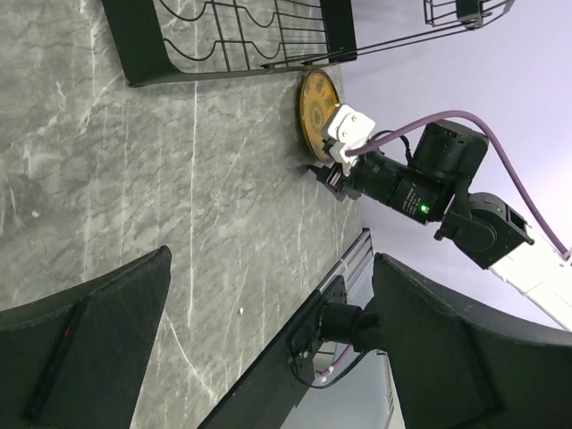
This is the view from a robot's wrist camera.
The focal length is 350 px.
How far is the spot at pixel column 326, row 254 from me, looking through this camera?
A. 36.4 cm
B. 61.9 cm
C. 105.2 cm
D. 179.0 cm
B.
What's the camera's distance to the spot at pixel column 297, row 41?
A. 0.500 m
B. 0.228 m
A.
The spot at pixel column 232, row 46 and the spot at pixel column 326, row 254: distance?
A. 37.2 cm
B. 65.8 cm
A.
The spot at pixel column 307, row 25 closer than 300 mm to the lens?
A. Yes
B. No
B.
